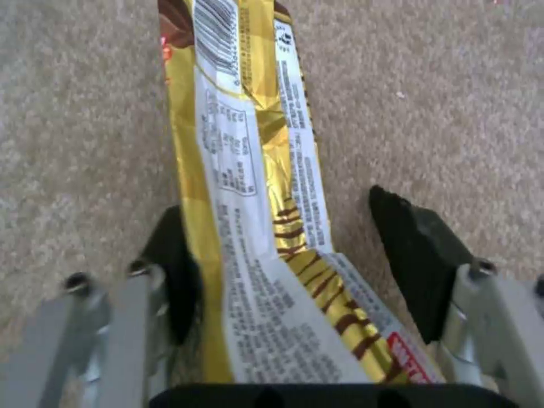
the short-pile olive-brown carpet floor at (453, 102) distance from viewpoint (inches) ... 6.2
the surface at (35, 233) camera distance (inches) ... 4.8
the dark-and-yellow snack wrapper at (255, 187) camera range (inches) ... 4.8
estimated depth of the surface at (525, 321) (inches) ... 2.6
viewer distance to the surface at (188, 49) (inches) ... 4.6
